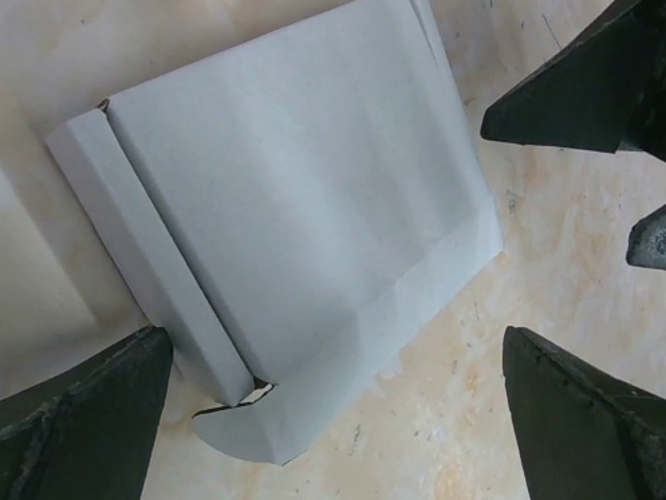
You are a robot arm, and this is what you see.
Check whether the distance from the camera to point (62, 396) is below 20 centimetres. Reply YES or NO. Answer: YES.
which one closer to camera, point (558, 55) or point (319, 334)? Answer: Point (319, 334).
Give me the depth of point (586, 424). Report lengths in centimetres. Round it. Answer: Approximately 10 centimetres.
